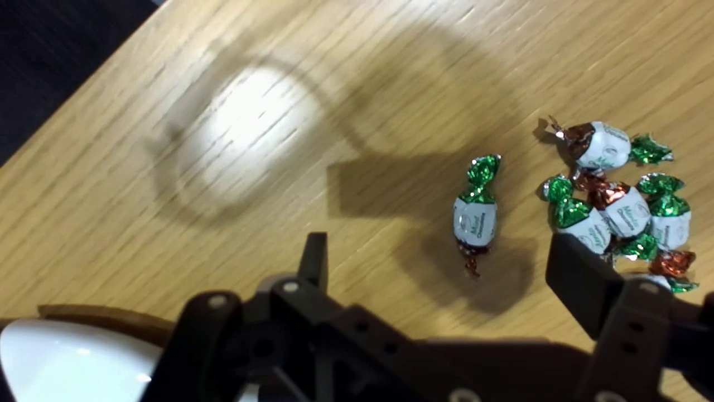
sensor-to-counter at x=111, y=250 distance: 21.5 centimeters
sensor-to-spot at x=105, y=94 distance: 19.0 centimeters
sensor-to-spot at x=293, y=231 distance: 21.2 centimeters
sensor-to-spot at x=118, y=69 distance: 18.6 centimeters
sensor-to-spot at x=178, y=31 distance: 18.1 centimeters
sensor-to-spot at x=534, y=140 distance: 19.8 centimeters
